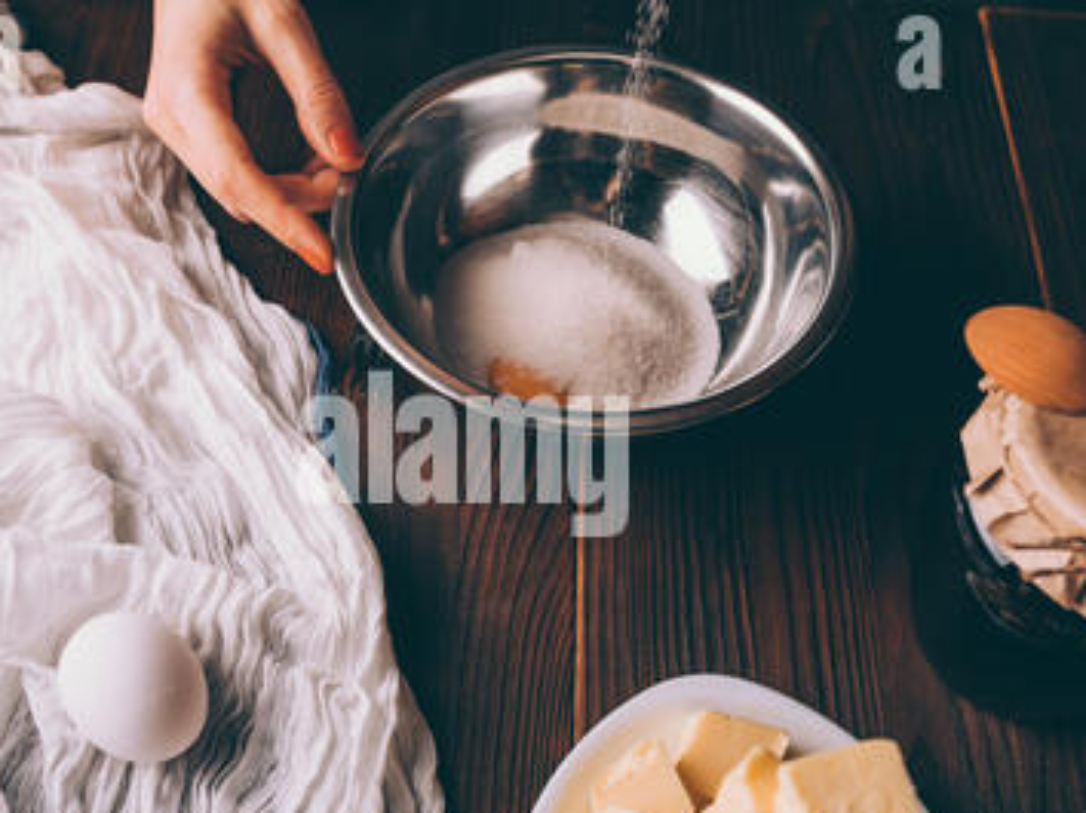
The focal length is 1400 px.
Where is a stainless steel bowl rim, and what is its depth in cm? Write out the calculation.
Location: (633, 415)
Endpoints: (332, 213), (848, 292)
Size in pixels = √((848 - 332)² + (292 - 213)²) = 522 px
Physical size ≈ 18.3 cm
Distance = focal length · physical size / size in pixels = 1400 · 18.3 / 522 = 49.1 cm
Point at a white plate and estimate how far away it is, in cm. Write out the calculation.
Location: (648, 725)
Endpoints: (532, 811), (854, 740)
Size in pixels = √((854 - 532)² + (811 - 740)²) = 330 px
Physical size ≈ 10.9 cm
Distance = focal length · physical size / size in pixels = 1400 · 10.9 / 330 = 46.2 cm
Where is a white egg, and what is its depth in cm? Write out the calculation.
Location: (133, 688)
Endpoints: (78, 630), (188, 747)
Size in pixels = √((188 - 78)² + (747 - 630)²) = 161 px
Physical size ≈ 5.3 cm
Distance = focal length · physical size / size in pixels = 1400 · 5.3 / 161 = 46.1 cm
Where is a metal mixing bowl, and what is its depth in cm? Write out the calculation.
Location: (566, 167)
Endpoints: (351, 179), (848, 240)
Size in pixels = √((848 - 351)² + (240 - 179)²) = 501 px
Physical size ≈ 20.9 cm
Distance = focal length · physical size / size in pixels = 1400 · 20.9 / 501 = 58.4 cm
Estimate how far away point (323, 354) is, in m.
0.549
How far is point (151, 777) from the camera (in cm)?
47.7
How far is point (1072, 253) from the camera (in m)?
0.587
